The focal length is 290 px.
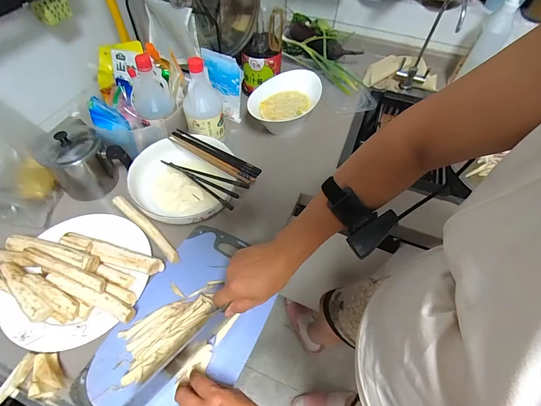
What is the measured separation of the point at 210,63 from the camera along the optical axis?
72.5 cm

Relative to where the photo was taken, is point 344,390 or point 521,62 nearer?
point 521,62

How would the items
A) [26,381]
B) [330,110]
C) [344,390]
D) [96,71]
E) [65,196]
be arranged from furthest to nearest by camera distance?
[344,390] → [330,110] → [96,71] → [65,196] → [26,381]

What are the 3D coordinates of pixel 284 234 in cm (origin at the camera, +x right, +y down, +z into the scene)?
(1.8, 4.1, 39.0)

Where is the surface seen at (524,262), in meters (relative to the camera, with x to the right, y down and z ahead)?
(0.179, 0.042, 0.211)

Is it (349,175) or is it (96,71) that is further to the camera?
(96,71)

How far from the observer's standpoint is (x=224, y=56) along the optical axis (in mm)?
705

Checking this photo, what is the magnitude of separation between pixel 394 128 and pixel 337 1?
2.812 feet

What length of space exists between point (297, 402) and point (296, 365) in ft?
0.42

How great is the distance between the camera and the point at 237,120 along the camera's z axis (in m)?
0.79

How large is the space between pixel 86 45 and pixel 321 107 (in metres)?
0.61

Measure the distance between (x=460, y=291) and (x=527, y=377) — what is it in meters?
0.08

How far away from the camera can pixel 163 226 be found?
0.59 meters

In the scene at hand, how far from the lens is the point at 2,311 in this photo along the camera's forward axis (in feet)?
1.53

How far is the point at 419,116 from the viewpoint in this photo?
1.082ft

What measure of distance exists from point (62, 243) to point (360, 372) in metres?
0.53

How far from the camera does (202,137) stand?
2.142ft

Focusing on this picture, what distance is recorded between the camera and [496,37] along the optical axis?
0.79m

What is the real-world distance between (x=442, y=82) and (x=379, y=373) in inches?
40.72

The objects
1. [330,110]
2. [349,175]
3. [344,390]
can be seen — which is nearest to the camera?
[349,175]

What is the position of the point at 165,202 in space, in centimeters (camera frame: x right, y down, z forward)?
(-21.7, -0.2, 59.3)

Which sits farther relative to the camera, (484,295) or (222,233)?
(222,233)

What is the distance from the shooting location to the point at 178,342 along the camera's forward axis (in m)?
0.45
